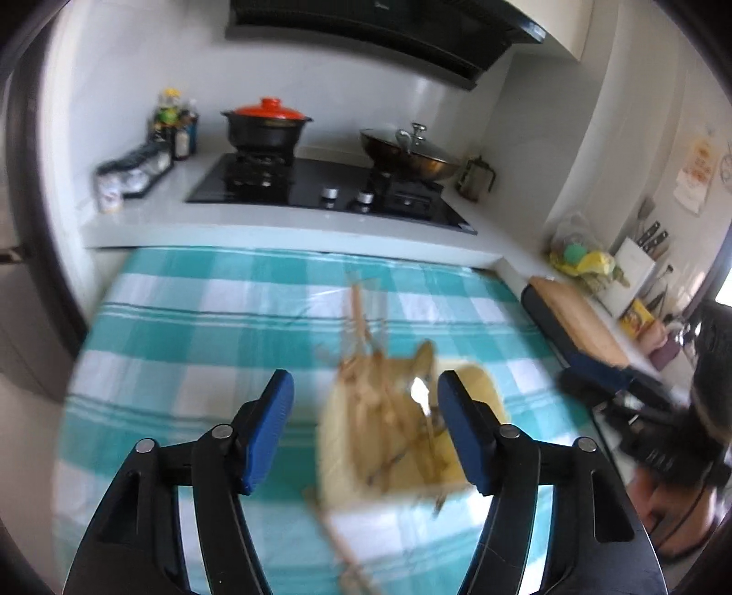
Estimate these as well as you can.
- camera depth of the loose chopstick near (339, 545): 20.7cm
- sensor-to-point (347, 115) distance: 86.3cm
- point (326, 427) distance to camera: 25.2cm
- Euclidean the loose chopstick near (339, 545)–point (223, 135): 112.9cm
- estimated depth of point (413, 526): 23.8cm
